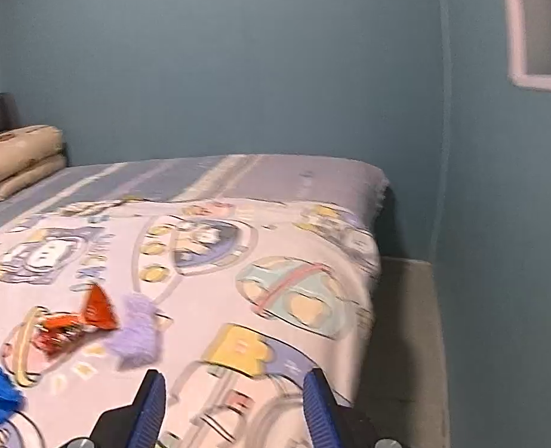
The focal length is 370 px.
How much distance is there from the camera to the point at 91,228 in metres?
0.84

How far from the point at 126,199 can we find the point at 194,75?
798mm

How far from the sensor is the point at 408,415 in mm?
866

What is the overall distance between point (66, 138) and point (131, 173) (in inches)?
31.72

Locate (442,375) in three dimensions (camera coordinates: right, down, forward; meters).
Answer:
(0.536, 0.448, 0.996)

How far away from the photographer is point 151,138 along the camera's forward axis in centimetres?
183.0

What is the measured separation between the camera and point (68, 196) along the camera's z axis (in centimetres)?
135.1

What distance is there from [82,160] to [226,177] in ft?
4.02

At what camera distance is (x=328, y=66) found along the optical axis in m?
1.47

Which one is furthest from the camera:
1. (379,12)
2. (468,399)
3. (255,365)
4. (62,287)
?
(379,12)

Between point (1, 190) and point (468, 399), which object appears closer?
point (468, 399)

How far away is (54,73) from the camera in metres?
1.83

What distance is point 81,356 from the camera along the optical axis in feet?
1.36

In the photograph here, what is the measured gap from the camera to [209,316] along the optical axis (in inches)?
18.35

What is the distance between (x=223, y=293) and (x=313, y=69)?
127.5cm

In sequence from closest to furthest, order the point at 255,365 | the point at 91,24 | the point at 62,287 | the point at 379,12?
the point at 255,365 < the point at 62,287 < the point at 379,12 < the point at 91,24

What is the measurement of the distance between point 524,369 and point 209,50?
167.8 cm

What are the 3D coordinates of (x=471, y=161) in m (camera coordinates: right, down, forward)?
(0.624, -0.219, 1.045)

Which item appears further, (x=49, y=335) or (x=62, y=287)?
(x=62, y=287)

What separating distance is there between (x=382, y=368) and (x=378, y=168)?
84.3 centimetres

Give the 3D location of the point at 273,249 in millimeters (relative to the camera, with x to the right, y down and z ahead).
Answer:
(-3, 44, 641)

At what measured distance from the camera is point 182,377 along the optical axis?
36.3cm

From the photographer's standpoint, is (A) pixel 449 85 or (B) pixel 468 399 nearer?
(B) pixel 468 399
